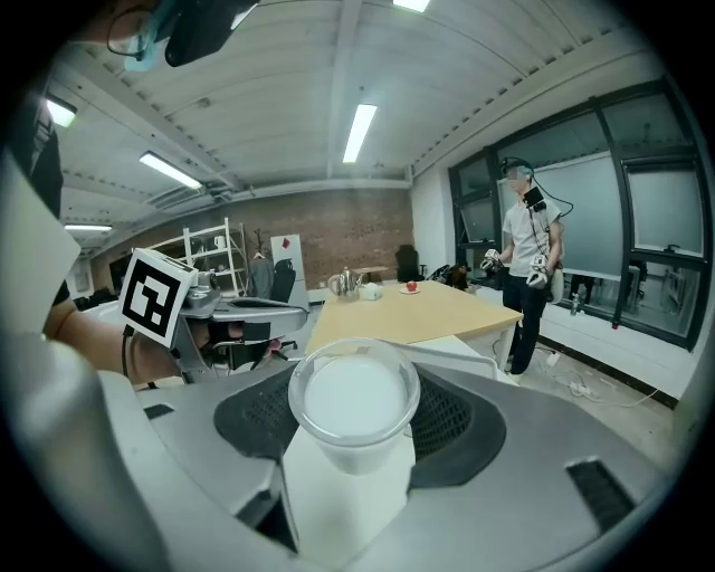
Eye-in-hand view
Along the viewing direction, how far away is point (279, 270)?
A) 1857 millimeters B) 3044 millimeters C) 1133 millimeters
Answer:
A) 1857 millimeters
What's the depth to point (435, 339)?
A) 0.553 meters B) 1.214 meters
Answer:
A) 0.553 meters
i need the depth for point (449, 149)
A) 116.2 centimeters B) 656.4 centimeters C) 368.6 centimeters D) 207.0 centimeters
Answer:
D) 207.0 centimeters
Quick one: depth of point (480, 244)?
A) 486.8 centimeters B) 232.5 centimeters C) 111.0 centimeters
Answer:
B) 232.5 centimeters
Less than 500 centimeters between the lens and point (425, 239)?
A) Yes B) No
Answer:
A) Yes
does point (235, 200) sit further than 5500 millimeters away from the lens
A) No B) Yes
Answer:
A) No
